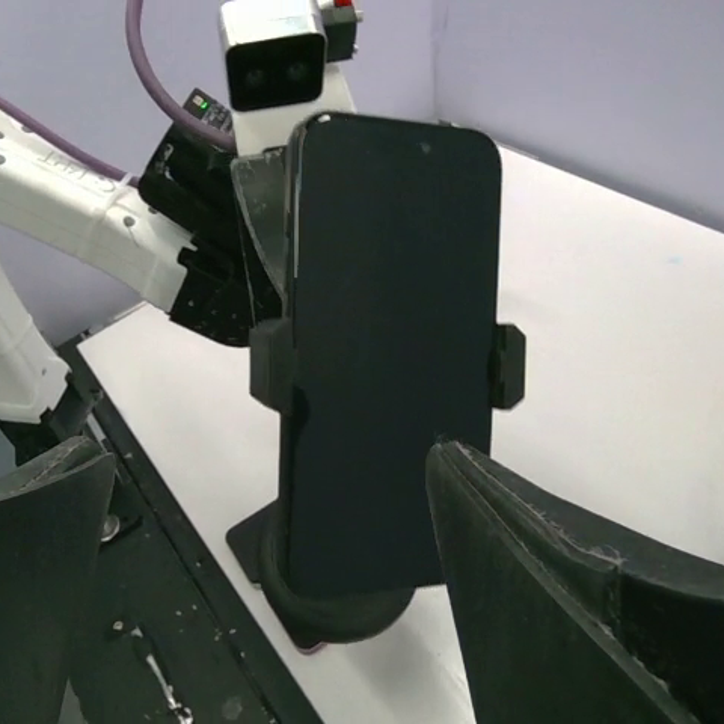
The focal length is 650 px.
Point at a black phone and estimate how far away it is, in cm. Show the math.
Pixel: (394, 181)
Opposite edges: (385, 590), (395, 119)
Size in pixels = √((395 − 385)² + (590 − 119)²) = 471 px
Actual size ≈ 14.4 cm
Depth = focal length × actual size ÷ size in pixels = 650 × 14.4 ÷ 471 = 19.9 cm
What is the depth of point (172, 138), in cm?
34.5
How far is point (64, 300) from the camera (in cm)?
91.8
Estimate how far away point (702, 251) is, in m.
0.757
